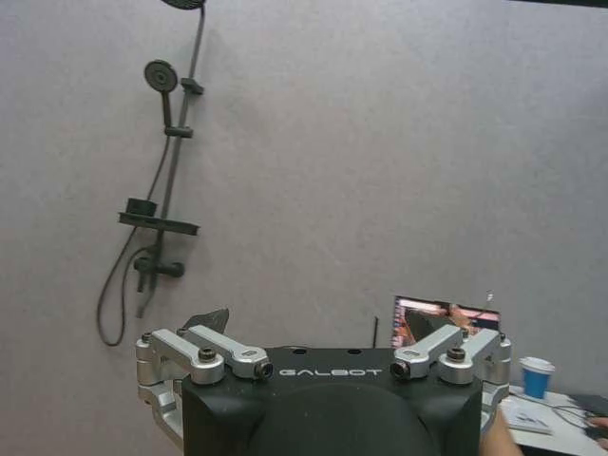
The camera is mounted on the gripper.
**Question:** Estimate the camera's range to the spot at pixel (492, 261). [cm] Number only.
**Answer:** 123.7

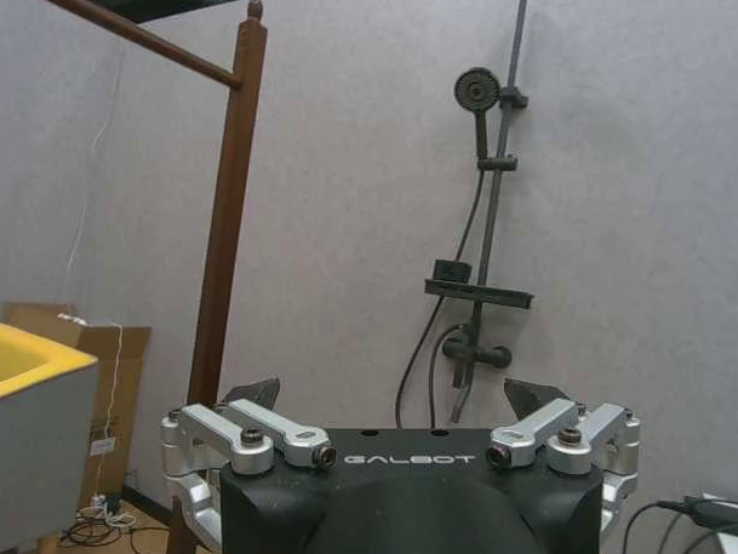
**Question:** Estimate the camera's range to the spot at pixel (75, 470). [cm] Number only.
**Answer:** 135.6

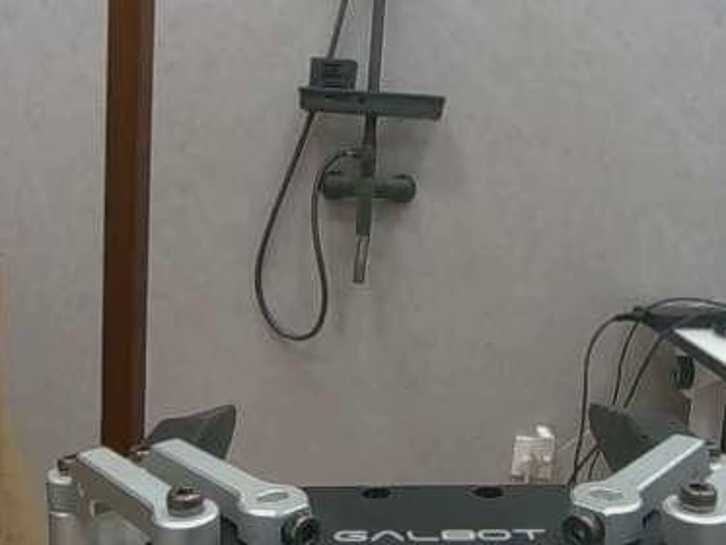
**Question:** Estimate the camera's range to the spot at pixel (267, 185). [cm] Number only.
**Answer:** 146.5

